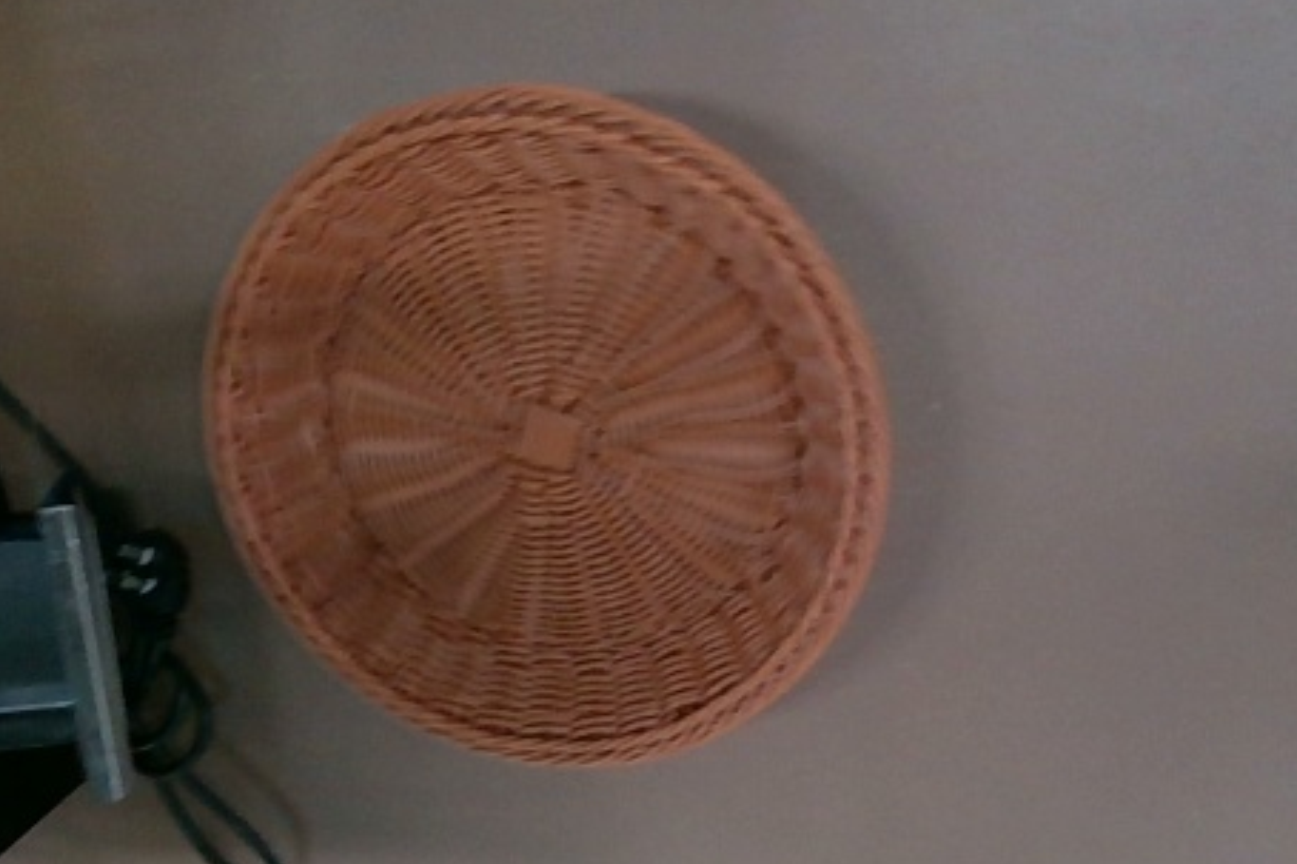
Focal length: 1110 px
Question: will need to grip the basket at <548, 412>, how wide is it
Answer: 28.7 cm

Question: Please report the distance between the lens and the basket at <548, 412>.
Answer: 49.5 cm

